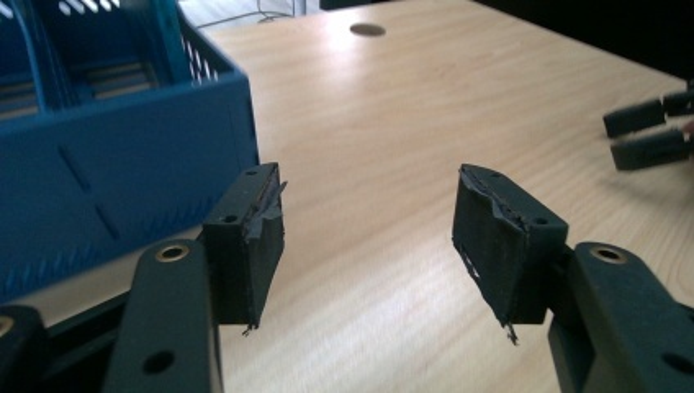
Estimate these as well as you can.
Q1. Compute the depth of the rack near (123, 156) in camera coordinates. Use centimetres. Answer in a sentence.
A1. From where the picture was taken, the rack near (123, 156) is about 16.8 cm away.

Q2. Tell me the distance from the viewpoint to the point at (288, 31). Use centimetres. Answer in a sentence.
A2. The point at (288, 31) lies at roughly 45.8 cm from the camera.

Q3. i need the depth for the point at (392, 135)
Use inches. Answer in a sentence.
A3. From the lens, the point at (392, 135) is about 11.9 in away.

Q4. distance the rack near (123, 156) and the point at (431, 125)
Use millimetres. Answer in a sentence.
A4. The Euclidean distance from the rack near (123, 156) to the point at (431, 125) measures 239 mm.

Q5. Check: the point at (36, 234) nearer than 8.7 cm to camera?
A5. No

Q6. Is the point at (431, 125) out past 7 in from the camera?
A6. Yes

